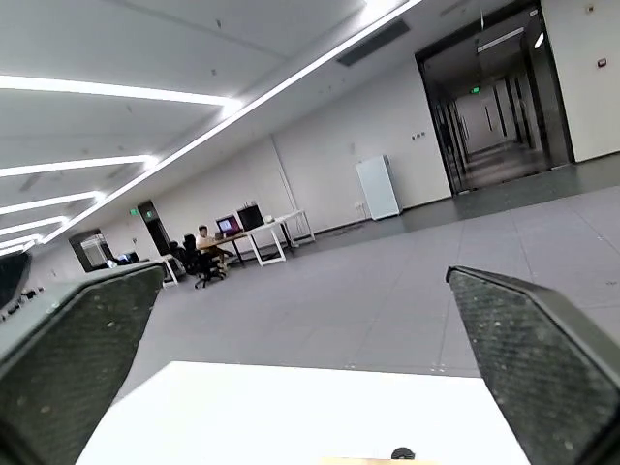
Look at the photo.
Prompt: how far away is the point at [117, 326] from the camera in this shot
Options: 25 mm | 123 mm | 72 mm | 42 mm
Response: 72 mm

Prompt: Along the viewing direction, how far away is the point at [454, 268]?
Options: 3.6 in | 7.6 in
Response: 3.6 in

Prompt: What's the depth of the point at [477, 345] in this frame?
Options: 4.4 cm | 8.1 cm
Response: 8.1 cm

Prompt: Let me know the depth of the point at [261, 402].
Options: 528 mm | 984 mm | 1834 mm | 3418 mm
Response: 528 mm

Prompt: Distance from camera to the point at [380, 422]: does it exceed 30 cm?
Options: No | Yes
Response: Yes

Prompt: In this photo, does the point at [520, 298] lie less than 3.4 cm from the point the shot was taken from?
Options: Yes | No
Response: No

